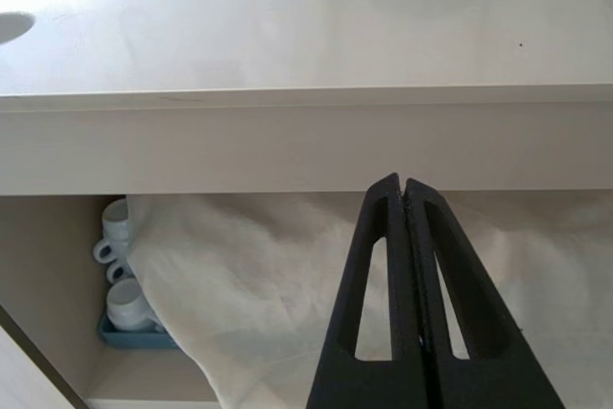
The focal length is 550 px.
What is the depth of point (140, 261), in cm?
73.4
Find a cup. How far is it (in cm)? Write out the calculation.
Location: (130, 314)
Opposite edges: (114, 284), (140, 331)
Size in pixels = √((140 - 114)² + (331 - 284)²) = 54 px
True size ≈ 7.7 cm
Distance from the camera = focal length × true size / size in pixels = 550 × 7.7 / 54 = 78.4 cm
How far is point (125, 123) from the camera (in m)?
0.417
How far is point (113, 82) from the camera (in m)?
0.408
